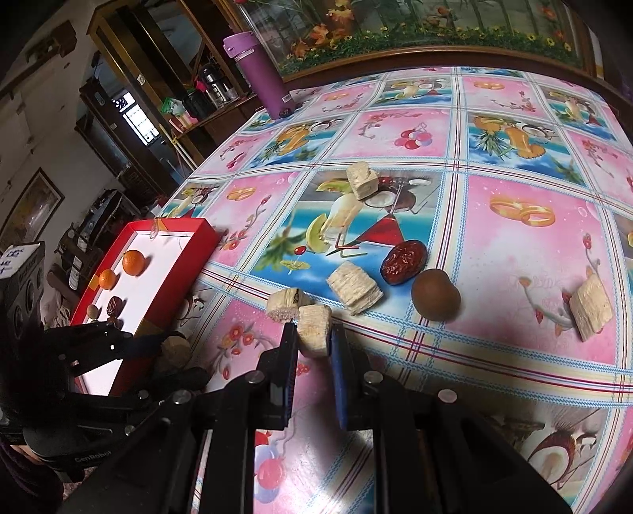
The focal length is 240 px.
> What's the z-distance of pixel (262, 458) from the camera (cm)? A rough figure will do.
Measured from the camera, pixel (262, 458) is 10 centimeters away.
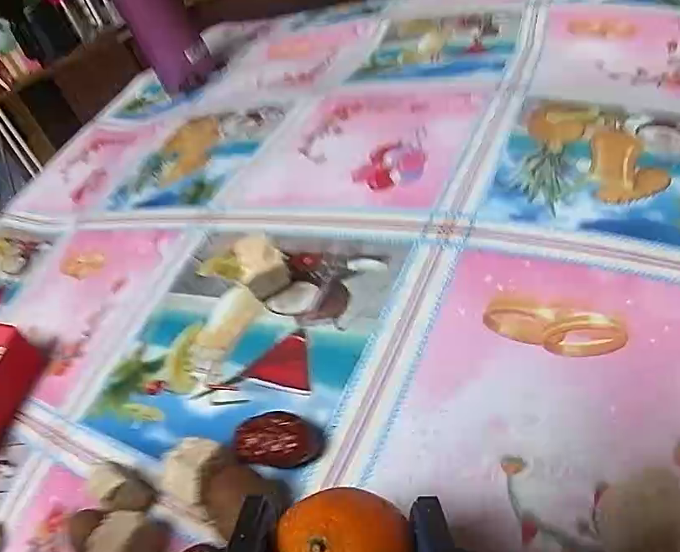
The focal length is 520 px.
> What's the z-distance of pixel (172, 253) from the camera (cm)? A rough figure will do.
Measured from the camera, pixel (172, 253) is 28 centimeters away.
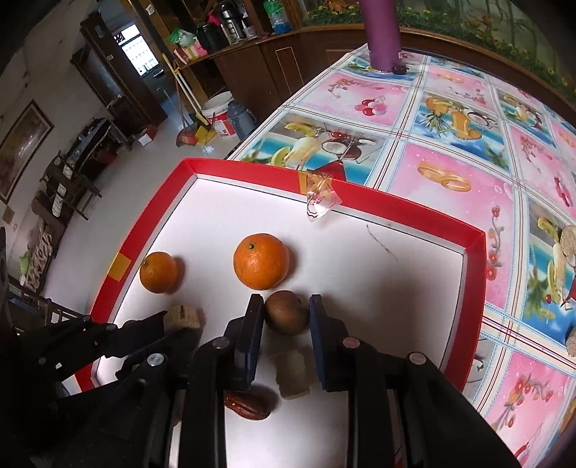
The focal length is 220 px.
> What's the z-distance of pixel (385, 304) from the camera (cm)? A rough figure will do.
Measured from the camera, pixel (385, 304) is 12 centimeters away.
